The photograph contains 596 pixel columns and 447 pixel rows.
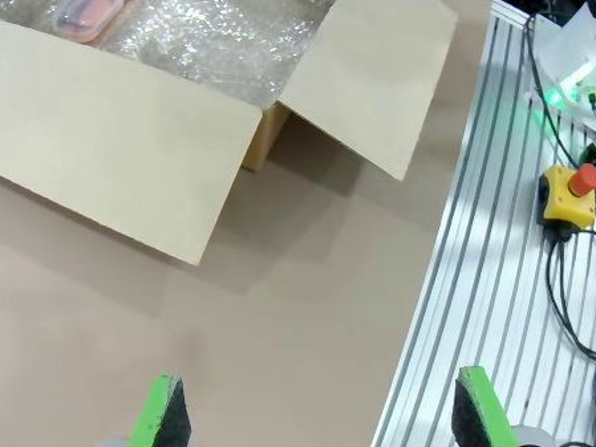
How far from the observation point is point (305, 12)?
52.3 cm

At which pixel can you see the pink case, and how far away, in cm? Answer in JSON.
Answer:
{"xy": [94, 7], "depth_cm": 47.2}

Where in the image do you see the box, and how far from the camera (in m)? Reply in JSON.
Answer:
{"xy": [89, 150], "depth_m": 0.357}

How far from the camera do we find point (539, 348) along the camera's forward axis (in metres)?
0.580

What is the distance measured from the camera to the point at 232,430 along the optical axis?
36.1cm

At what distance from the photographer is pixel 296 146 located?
0.465 metres

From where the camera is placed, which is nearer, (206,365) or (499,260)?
(206,365)

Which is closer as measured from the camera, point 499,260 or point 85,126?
point 85,126

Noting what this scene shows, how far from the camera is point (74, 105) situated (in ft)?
1.176

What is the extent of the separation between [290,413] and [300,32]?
39.1cm

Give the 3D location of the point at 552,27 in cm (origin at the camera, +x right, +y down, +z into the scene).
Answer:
(49.9, -39.7, 80.8)

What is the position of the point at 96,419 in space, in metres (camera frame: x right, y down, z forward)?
(-0.166, 0.158, 0.346)

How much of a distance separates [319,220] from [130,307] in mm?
184

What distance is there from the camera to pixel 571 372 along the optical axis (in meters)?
0.573

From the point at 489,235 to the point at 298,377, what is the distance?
0.381 m

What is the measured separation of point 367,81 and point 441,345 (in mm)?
342

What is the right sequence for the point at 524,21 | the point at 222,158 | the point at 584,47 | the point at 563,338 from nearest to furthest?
the point at 222,158
the point at 563,338
the point at 584,47
the point at 524,21

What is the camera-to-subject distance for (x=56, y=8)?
1.558 feet

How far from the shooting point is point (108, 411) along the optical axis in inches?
13.81
